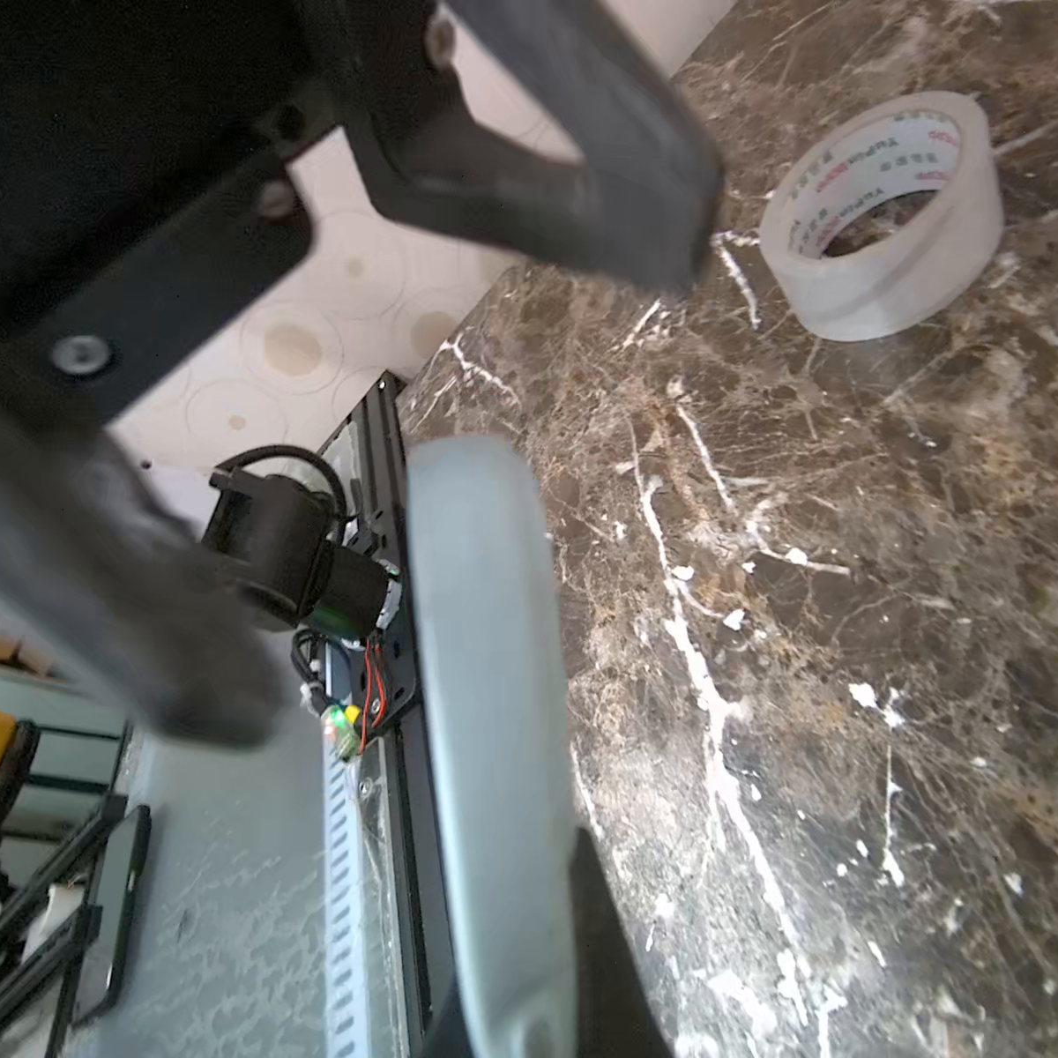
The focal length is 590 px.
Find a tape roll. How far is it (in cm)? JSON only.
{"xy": [913, 145], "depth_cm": 28.7}
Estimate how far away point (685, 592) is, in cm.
30.6
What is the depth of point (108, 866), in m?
0.611
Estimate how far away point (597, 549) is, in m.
0.359
